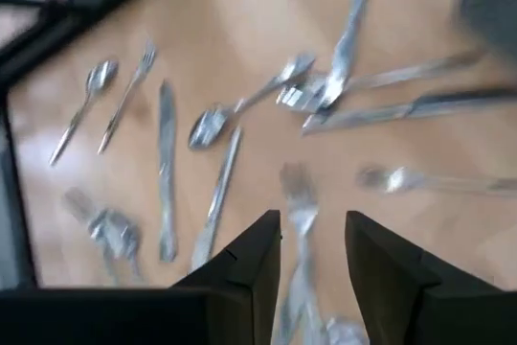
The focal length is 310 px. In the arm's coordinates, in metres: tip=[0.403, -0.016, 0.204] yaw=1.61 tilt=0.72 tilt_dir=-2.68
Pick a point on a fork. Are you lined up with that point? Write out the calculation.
Fork: pixel (302, 206)
Where the gripper would land if it went straight down: (369, 247)
Offset right in the image ~ -0.065 m
Offset up in the image ~ 0.042 m
Image right, in the arm's axes = (cos(yaw), sin(yaw)) = (cos(1.61), sin(1.61)) = (-0.039, 0.999)
Image up, in the arm's axes = (-sin(yaw), cos(yaw)) = (-0.999, -0.039)
Move = offset right * image right + offset up * image up = -0.065 * (-0.039, 0.999) + 0.042 * (-0.999, -0.039) = (-0.039, -0.067) m
Target = tip + move = (0.403, -0.016) + (-0.039, -0.067) = (0.364, -0.083) m
Distance to move = sqrt((-0.039)**2 + (-0.067)**2) = 0.078 m
Lined up (within 0.02 m)? 0.078 >= 0.02, so no
